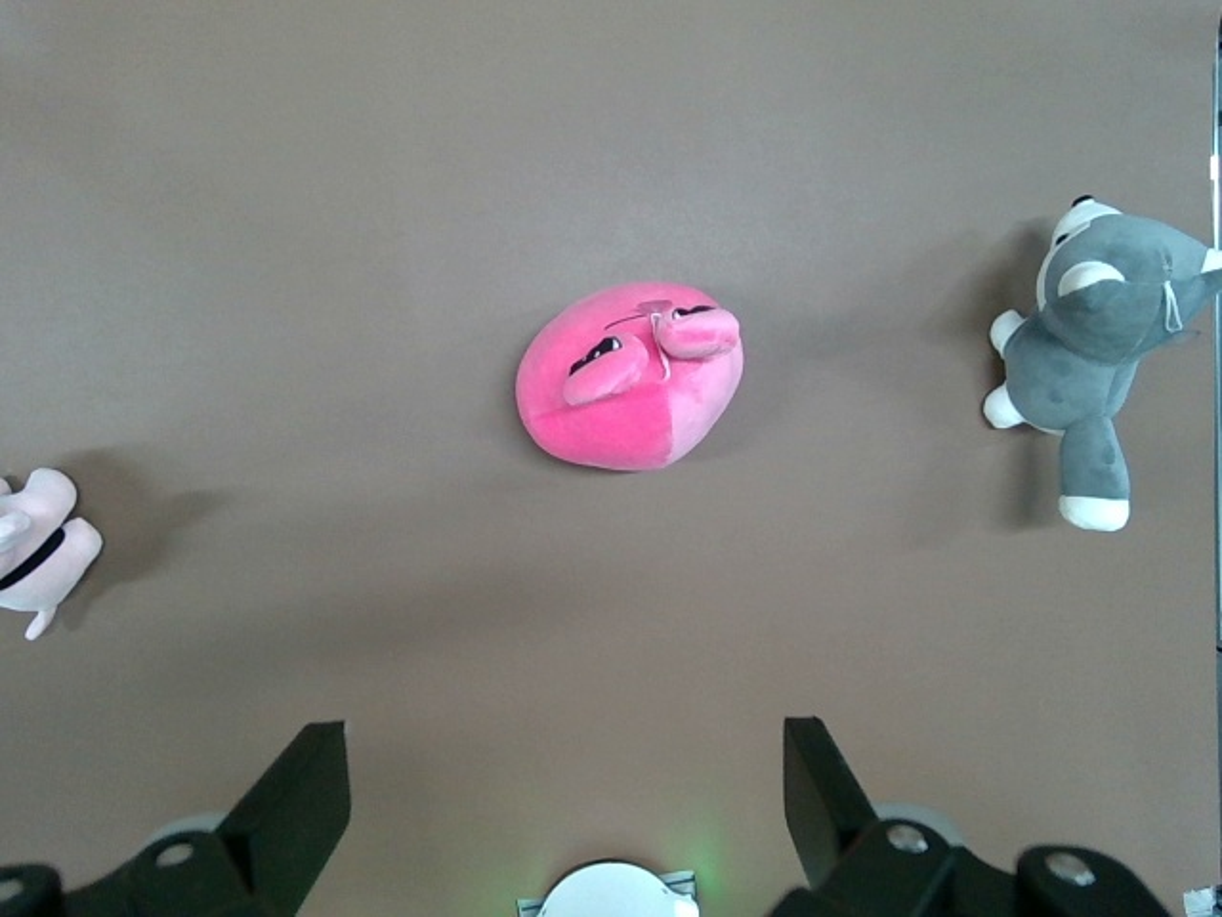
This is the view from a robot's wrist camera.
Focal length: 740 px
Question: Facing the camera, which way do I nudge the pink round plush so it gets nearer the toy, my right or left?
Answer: right

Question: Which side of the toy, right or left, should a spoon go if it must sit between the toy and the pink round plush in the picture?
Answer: right

